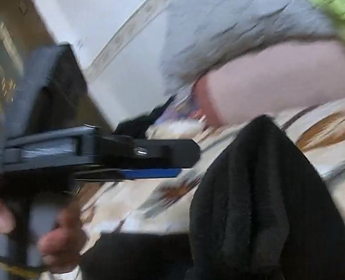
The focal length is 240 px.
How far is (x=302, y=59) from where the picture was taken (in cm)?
50.5

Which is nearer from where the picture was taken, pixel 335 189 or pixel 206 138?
pixel 335 189

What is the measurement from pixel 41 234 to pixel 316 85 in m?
0.588

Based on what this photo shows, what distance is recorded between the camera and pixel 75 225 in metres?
0.178

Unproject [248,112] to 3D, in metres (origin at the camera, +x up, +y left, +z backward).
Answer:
(0.080, -0.209, -0.658)

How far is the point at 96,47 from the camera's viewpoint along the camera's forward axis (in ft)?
4.492

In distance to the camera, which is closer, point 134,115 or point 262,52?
point 262,52

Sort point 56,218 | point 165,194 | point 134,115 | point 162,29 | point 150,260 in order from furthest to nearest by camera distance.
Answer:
point 134,115 → point 162,29 → point 165,194 → point 150,260 → point 56,218

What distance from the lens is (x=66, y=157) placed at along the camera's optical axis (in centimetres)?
13.3

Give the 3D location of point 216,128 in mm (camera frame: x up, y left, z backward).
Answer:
(35, -134, -743)

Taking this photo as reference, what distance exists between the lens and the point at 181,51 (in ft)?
2.389

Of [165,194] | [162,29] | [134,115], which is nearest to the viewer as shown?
[165,194]

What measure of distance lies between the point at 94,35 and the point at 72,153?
56.32 inches

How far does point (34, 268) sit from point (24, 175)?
0.078 m

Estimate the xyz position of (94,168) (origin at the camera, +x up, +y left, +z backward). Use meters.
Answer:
(-0.015, 0.047, -0.141)

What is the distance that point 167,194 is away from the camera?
0.513m

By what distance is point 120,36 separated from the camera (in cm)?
121.4

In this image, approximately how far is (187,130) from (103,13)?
36.14 inches

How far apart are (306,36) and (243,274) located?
1.884 ft

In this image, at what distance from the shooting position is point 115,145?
14.0cm

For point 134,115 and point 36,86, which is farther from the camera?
point 134,115

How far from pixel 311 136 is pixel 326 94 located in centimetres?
19.0

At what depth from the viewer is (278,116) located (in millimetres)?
553
